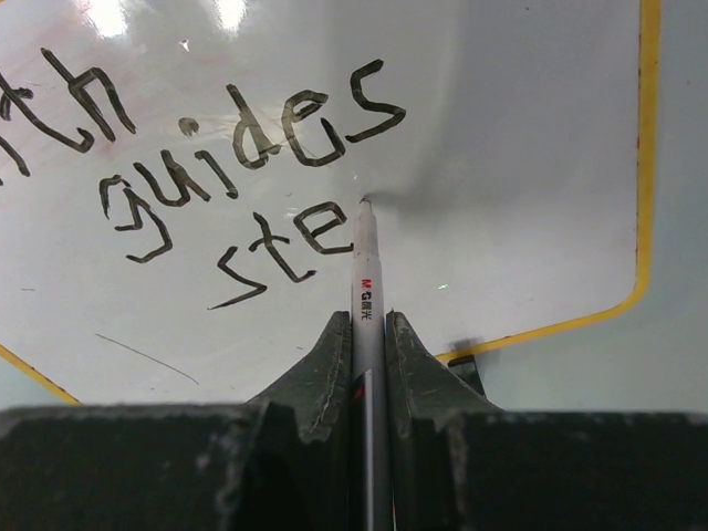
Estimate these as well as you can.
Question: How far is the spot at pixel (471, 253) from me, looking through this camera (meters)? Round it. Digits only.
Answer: 0.19

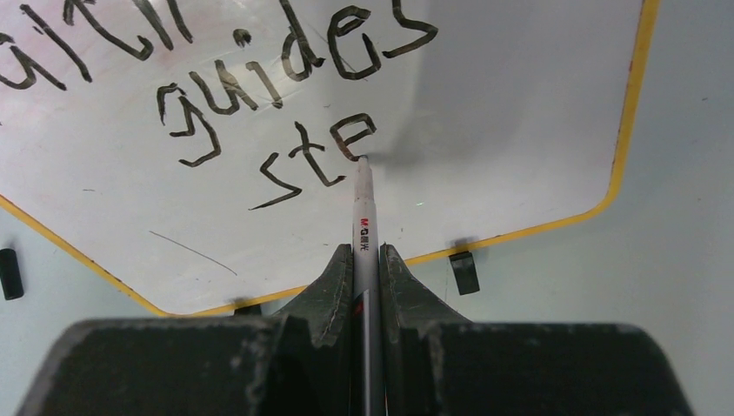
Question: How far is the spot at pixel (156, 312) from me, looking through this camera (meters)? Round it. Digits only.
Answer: 0.25

